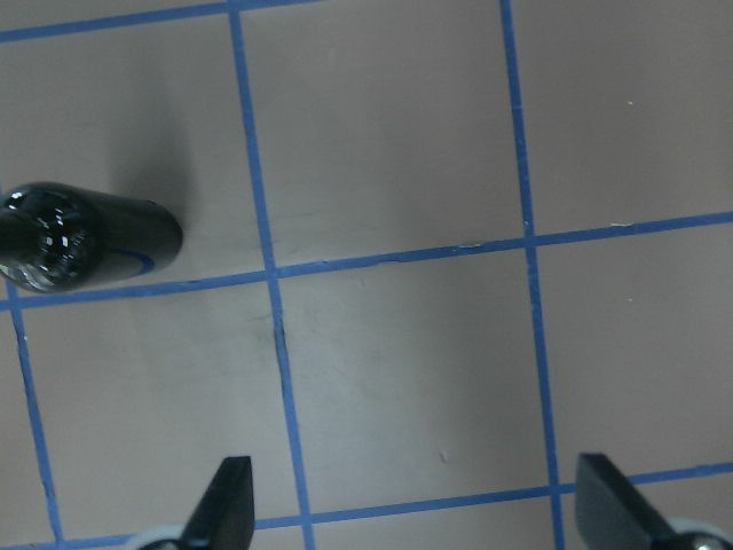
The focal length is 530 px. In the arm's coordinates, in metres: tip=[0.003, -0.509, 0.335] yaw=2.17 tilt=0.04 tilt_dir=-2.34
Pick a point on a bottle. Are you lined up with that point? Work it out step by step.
Bottle: pixel (70, 237)
Going straight down, the gripper lands at: (386, 312)
Gap right in the image: about -0.198 m
Gap up in the image: about 0.071 m
Image right, in the arm's axes = (cos(yaw), sin(yaw)) = (cos(2.17), sin(2.17)) = (-0.564, 0.826)
Image up, in the arm's axes = (-sin(yaw), cos(yaw)) = (-0.826, -0.564)
Move = gap right * image right + gap up * image up = -0.198 * (-0.564, 0.826) + 0.071 * (-0.826, -0.564) = (0.053, -0.204) m
Target = tip + move = (0.003, -0.509) + (0.053, -0.204) = (0.056, -0.713) m
Distance to move = sqrt(0.053^2 + (-0.204)^2) = 0.211 m
Lined up (within 0.02 m)? 0.211 >= 0.02, so no
